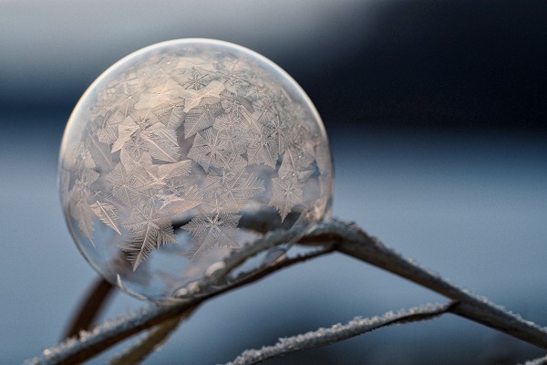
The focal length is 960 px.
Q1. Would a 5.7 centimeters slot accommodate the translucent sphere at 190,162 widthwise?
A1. yes

